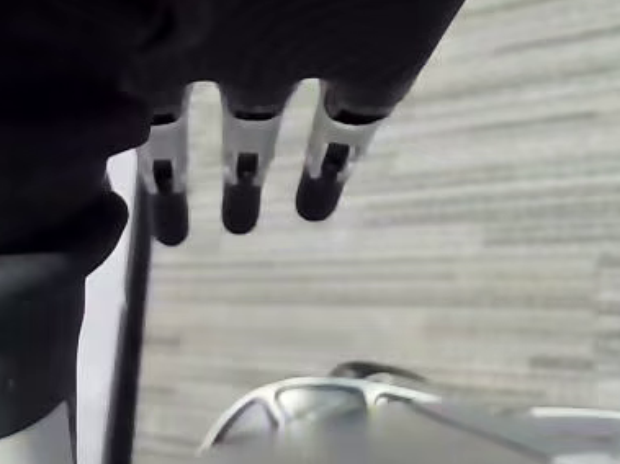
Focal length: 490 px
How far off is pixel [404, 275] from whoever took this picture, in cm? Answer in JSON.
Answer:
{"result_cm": 62.6}
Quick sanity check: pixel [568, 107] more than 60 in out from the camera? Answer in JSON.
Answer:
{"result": false}
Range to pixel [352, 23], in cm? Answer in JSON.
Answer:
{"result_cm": 8.5}
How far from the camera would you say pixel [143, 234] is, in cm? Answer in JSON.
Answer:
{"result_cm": 75.1}
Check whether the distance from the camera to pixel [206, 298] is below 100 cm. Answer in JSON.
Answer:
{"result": true}
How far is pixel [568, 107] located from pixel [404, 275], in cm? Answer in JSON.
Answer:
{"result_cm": 25.6}
